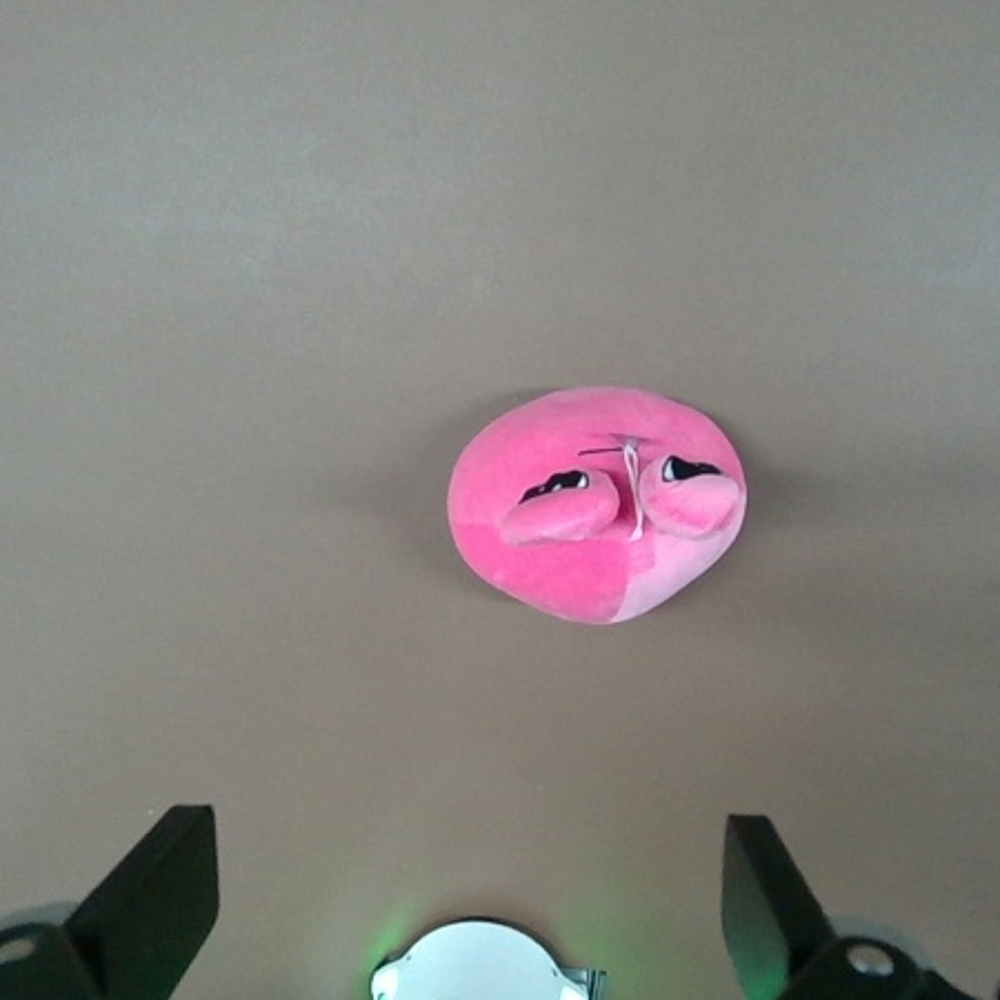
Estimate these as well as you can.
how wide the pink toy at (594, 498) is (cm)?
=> 18.3
